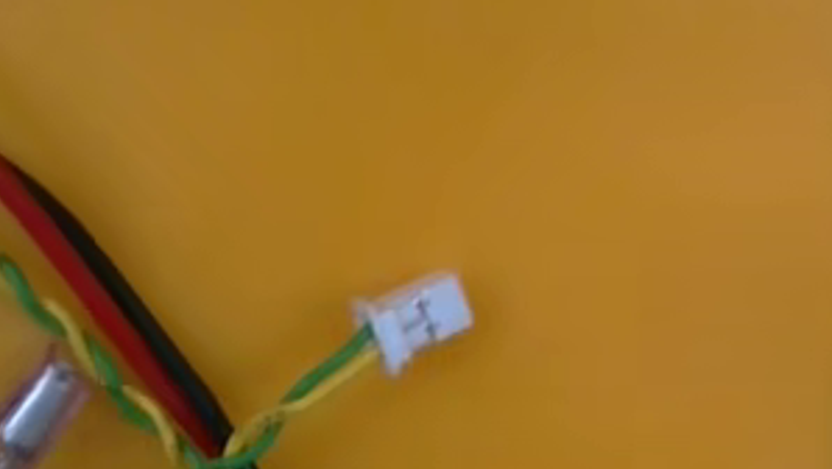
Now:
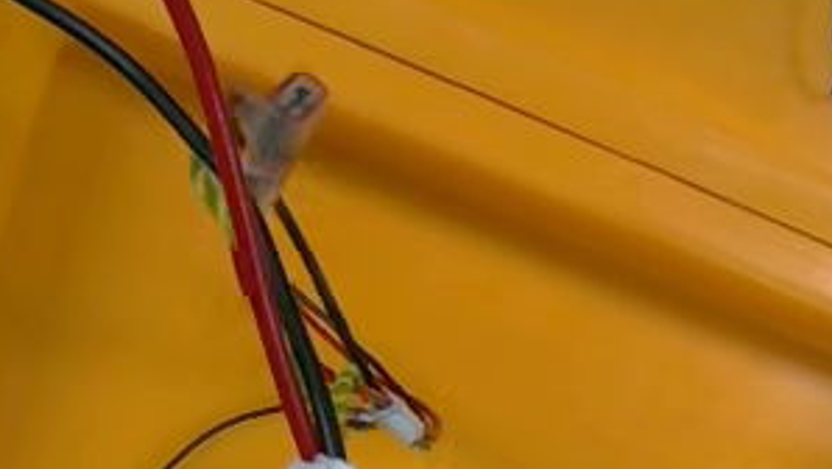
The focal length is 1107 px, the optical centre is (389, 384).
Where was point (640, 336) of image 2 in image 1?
out of view
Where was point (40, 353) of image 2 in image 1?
out of view
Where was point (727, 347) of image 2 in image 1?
out of view
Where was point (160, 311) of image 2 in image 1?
out of view
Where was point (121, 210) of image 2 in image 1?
out of view
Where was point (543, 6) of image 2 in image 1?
out of view
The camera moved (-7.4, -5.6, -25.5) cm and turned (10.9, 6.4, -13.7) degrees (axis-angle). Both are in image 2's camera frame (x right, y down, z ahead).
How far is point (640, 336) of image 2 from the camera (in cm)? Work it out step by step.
In image 1: out of view, so can't triangulate
Depth by eye ≈ 33.1 cm
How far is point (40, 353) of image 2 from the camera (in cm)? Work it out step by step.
In image 1: out of view, so can't triangulate
Depth by eye ≈ 32.6 cm
